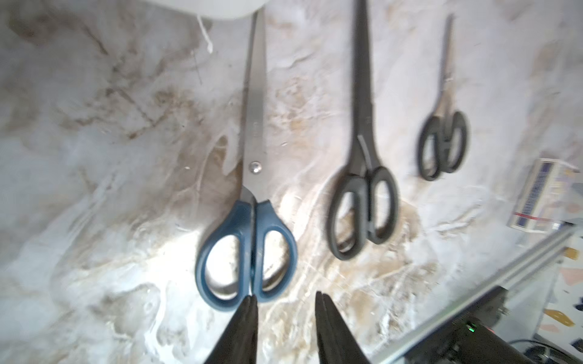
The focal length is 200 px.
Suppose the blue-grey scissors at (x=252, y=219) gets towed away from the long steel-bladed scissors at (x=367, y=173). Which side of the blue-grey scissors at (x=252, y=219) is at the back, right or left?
right
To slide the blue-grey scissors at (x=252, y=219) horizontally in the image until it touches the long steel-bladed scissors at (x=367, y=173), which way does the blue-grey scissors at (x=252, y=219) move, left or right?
right
